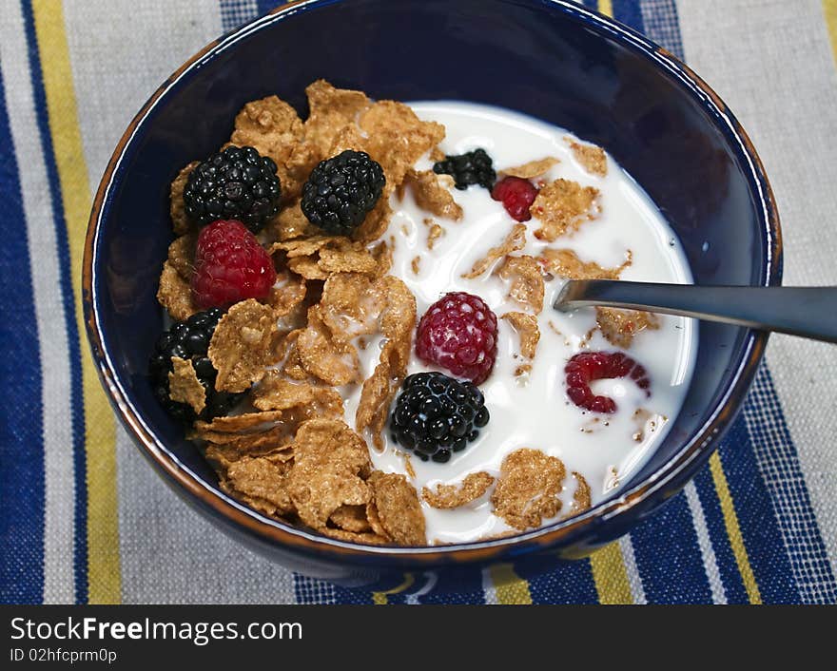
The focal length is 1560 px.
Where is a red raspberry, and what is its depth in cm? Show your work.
Position in the image: (458, 335)
Edges: (439, 298), (483, 381)
Span in the image = √((483 − 439)² + (381 − 298)²) = 94 px
Physical span ≈ 2.0 cm
Depth = focal length × physical span / span in the image = 1560 × 2.0 / 94 = 33.2 cm
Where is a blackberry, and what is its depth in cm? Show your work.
Position in the image: (195, 351)
Edges: (184, 320), (195, 417)
Span in the image = √((195 − 184)² + (417 − 320)²) = 98 px
Physical span ≈ 2.1 cm
Depth = focal length × physical span / span in the image = 1560 × 2.1 / 98 = 33.4 cm
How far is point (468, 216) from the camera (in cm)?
36.5
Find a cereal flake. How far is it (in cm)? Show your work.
Position in the image: (327, 470)
Edges: (319, 528), (334, 419)
Span in the image = √((334 − 319)² + (528 − 419)²) = 110 px
Physical span ≈ 2.3 cm
Depth = focal length × physical span / span in the image = 1560 × 2.3 / 110 = 32.6 cm
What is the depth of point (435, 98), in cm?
38.6
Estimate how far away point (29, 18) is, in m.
0.415
